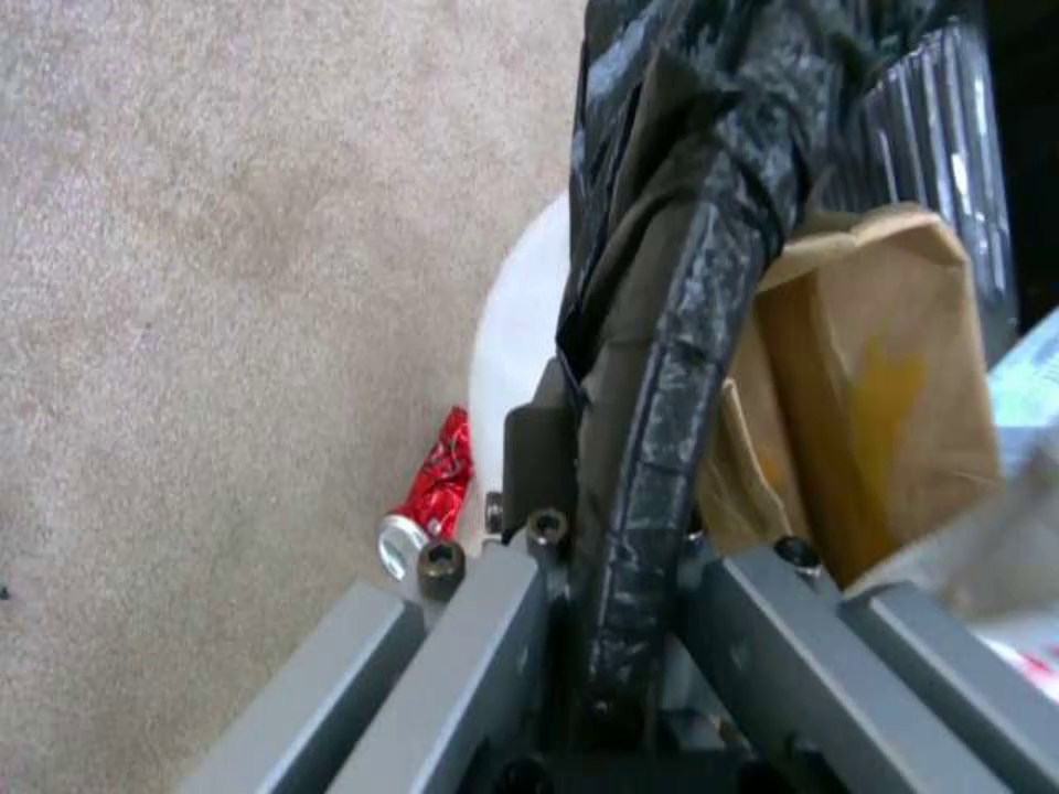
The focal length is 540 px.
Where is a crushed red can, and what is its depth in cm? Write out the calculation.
Position in the image: (428, 516)
Opposite edges: (413, 483), (459, 512)
Span in the image = √((459 − 413)² + (512 − 483)²) = 54 px
True span ≈ 4.4 cm
Depth = focal length × true span ÷ span in the image = 540 × 4.4 ÷ 54 = 44.0 cm
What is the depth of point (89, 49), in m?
0.379
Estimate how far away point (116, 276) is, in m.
0.374
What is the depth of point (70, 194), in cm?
36.4
